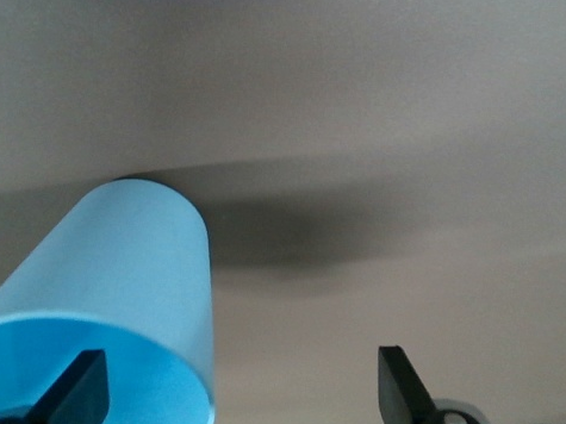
what depth is the cup at pixel 117,291 at
Answer:
Its depth is about 12.9 cm.
Can you tell if pixel 516,349 is more than 50 cm away from the camera?
Answer:
no
